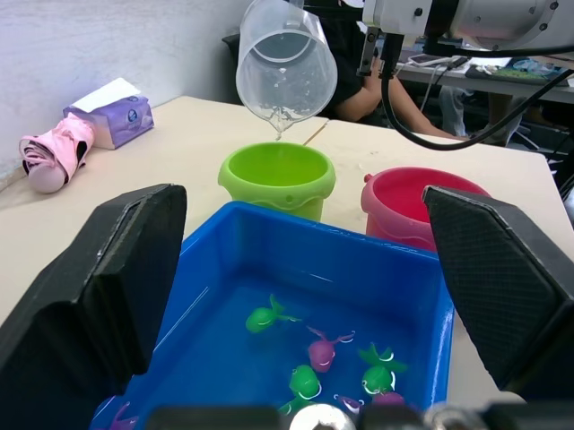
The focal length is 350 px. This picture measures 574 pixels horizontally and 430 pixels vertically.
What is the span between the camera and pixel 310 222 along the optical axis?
283 millimetres

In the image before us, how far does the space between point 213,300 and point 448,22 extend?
28.1 cm

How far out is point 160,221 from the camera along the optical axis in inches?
3.03

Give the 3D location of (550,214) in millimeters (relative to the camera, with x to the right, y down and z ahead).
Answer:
(336, 2, 437)

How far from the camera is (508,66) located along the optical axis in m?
1.079

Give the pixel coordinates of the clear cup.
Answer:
(287, 63)

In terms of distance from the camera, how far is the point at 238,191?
31.1 centimetres

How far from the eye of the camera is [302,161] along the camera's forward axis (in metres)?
0.374

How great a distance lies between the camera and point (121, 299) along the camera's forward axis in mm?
61

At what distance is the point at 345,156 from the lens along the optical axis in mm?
575

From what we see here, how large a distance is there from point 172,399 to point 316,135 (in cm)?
52.7

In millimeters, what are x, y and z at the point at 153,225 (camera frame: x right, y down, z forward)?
(-27, 2, 72)

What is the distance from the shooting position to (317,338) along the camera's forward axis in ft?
0.865

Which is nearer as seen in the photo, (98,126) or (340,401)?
(340,401)

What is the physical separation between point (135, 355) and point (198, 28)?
953mm

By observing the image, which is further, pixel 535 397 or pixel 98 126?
pixel 98 126

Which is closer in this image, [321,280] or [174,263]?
[174,263]
